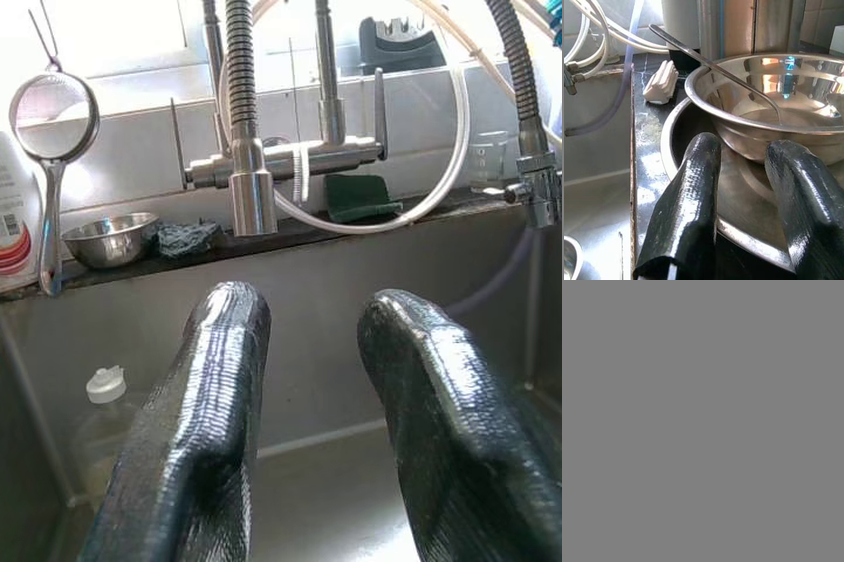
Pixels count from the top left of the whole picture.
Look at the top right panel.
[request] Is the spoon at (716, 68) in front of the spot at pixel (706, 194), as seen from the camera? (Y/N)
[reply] N
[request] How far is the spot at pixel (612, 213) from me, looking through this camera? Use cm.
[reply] It's about 44.5 centimetres away.
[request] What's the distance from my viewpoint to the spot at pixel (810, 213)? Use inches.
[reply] Around 2.4 inches.
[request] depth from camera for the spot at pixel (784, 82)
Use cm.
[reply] Somewhere near 21.3 centimetres.
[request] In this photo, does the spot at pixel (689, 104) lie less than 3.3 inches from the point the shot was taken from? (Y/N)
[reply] N
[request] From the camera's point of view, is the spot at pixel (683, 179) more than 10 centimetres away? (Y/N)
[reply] N
